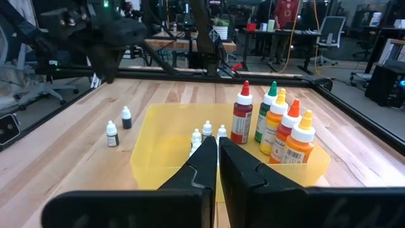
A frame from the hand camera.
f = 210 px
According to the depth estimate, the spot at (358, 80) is three hundred eighty-two centimetres from the camera.
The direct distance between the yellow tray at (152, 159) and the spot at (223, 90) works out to forty centimetres.
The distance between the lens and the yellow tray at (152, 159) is thirty-five centimetres.
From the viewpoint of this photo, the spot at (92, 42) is thirty-five centimetres away.
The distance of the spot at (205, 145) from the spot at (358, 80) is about four hundred seventy-nine centimetres.
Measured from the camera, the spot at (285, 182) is six centimetres away.
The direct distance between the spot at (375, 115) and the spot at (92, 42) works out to three hundred thirty centimetres.
